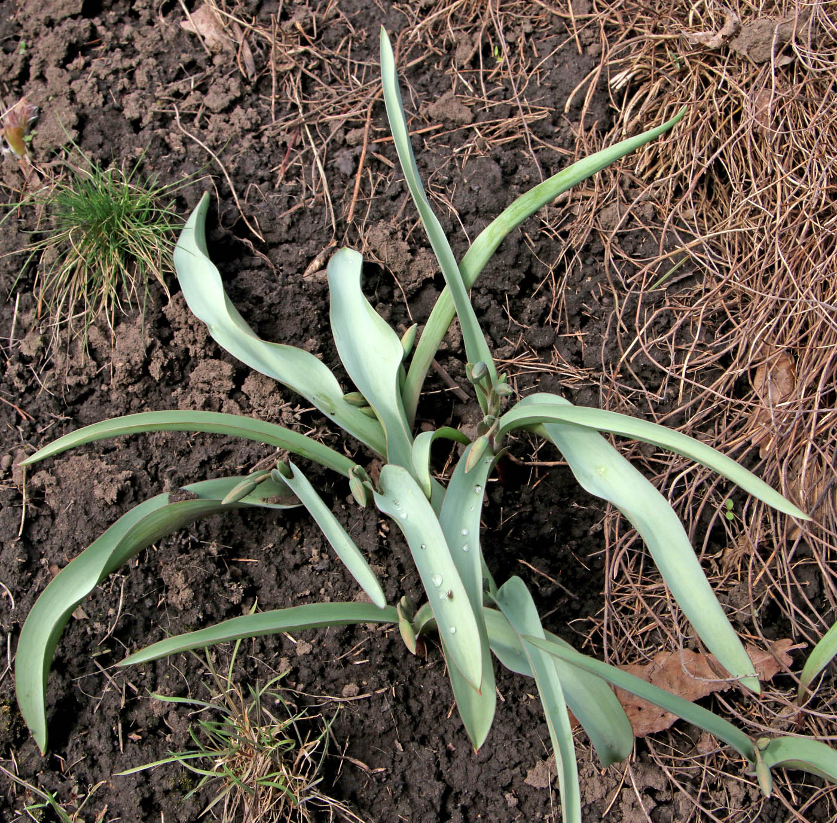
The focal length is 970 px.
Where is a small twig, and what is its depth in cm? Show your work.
Pixel: (223, 169)
Opposite edges: (174, 107), (263, 241)
Span in pixels = sqrt((263 - 174)**2 + (241 - 107)**2) = 161 px
Real span ~ 7.5 cm
Depth = focal length * real span / span in pixels = 970 * 7.5 / 161 = 45.2 cm
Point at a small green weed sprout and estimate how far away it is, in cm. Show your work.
Pixel: (100, 245)
Opposite edges: (52, 341), (140, 158)
Span in pixels = sqrt((140 - 52)**2 + (341 - 158)**2) = 203 px
Real span ~ 8.8 cm
Depth = focal length * real span / span in pixels = 970 * 8.8 / 203 = 42.0 cm
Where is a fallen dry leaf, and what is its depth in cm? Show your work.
Pixel: (686, 682)
Opposite edges: (531, 772), (792, 644)
Span in pixels = sqrt((792 - 531)**2 + (772 - 644)**2) = 291 px
Real span ~ 11.1 cm
Depth = focal length * real span / span in pixels = 970 * 11.1 / 291 = 37.0 cm
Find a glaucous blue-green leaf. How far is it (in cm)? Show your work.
Pixel: (428, 215)
Opposite edges: (381, 30), (481, 399)
Span in pixels = sqrt((481 - 381)**2 + (399 - 30)**2) = 382 px
Real span ~ 13.6 cm
Depth = focal length * real span / span in pixels = 970 * 13.6 / 382 = 34.5 cm
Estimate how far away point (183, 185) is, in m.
0.45
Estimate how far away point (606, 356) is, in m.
0.42
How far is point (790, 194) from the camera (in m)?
0.43
